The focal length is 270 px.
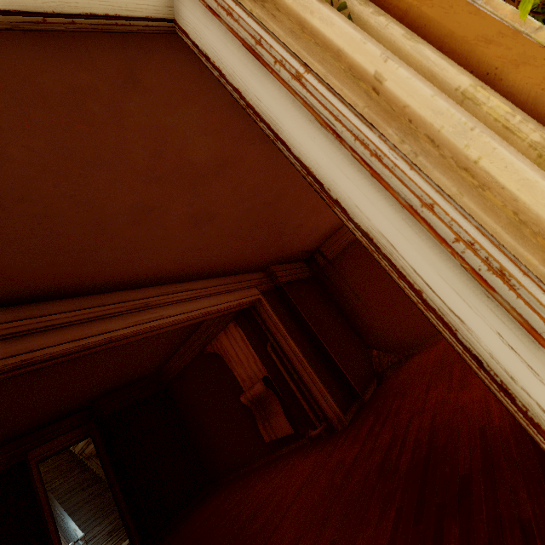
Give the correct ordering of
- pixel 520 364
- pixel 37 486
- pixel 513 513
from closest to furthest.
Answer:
1. pixel 520 364
2. pixel 513 513
3. pixel 37 486

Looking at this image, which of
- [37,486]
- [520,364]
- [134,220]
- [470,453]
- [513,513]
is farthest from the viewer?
[37,486]

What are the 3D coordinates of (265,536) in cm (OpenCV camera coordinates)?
(-9, 345, 356)

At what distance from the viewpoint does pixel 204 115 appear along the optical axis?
259cm

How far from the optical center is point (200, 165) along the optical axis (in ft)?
10.0

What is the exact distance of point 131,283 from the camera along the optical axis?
4.12 meters

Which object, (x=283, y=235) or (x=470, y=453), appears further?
(x=283, y=235)

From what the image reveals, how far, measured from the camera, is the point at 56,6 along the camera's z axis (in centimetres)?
108

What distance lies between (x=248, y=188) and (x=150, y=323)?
8.16 ft

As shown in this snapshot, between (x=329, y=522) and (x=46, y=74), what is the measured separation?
15.2 feet

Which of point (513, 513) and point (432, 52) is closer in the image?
point (432, 52)

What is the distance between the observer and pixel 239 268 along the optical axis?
607 centimetres

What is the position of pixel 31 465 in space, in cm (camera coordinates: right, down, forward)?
(-576, 462, 652)

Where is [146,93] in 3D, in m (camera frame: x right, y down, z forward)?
(-1.00, -1.41, 2.15)

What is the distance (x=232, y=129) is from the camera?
290 cm

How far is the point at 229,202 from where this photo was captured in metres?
3.90

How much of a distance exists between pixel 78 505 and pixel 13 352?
12.3m

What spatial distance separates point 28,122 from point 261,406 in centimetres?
660

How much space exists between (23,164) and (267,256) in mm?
4763

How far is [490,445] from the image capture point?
96.0 inches

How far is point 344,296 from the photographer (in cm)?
802

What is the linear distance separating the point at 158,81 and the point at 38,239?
6.18 ft

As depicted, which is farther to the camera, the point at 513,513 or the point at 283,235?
the point at 283,235
